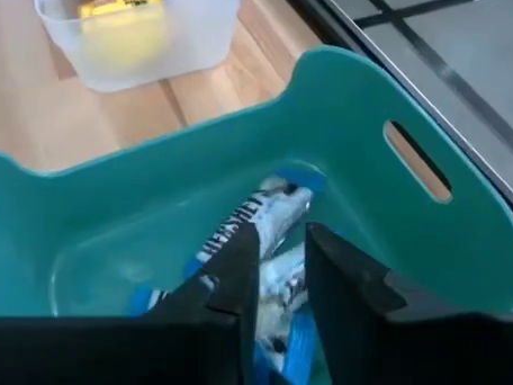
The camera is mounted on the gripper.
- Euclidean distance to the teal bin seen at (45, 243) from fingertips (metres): 0.140
